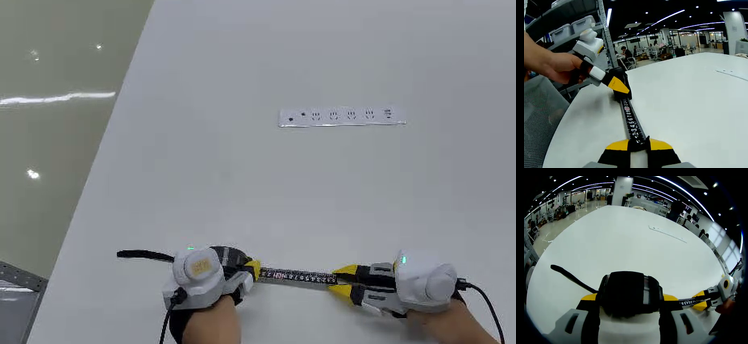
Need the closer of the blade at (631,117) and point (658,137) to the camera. The closer one is point (658,137).
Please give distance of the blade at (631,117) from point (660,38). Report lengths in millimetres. About 6273 mm.
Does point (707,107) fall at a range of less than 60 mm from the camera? Nope
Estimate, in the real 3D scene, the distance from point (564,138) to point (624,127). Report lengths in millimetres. 146 mm or so.
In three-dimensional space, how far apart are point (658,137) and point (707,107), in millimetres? 110 mm
